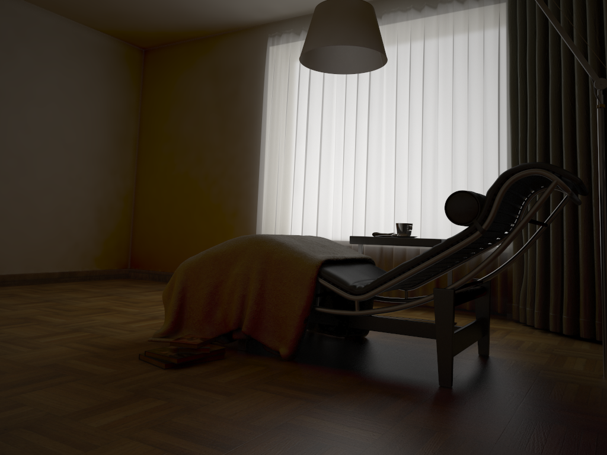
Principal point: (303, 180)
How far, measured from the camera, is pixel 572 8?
306 centimetres

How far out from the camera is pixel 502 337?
2.83 m

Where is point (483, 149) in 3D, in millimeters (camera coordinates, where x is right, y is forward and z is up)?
(1256, 3655, 219)

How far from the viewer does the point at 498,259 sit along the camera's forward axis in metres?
3.53

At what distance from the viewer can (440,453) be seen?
1272mm

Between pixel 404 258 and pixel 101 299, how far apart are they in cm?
224

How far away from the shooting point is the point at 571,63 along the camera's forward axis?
3.03 meters

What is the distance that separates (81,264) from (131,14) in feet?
7.89

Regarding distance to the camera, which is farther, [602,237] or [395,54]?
[395,54]

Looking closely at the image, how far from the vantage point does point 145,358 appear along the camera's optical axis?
2056mm

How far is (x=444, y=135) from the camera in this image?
385 cm

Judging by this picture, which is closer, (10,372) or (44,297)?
(10,372)

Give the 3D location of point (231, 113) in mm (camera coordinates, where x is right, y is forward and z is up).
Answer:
(-689, 5006, 641)

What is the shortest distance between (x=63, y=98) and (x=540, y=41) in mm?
4066

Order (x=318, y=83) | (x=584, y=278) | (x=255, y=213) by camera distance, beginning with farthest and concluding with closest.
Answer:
(x=255, y=213) > (x=318, y=83) > (x=584, y=278)

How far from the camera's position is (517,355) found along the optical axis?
239cm

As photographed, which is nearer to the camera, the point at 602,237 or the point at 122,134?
the point at 602,237

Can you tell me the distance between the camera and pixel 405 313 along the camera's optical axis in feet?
11.9

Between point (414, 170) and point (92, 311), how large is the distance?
94.9 inches

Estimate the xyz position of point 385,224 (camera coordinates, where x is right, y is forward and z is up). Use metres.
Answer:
(0.62, 4.00, -0.34)

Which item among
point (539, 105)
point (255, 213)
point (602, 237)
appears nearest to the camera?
point (602, 237)

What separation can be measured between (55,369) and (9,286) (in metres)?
2.95

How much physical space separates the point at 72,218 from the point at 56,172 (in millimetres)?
465
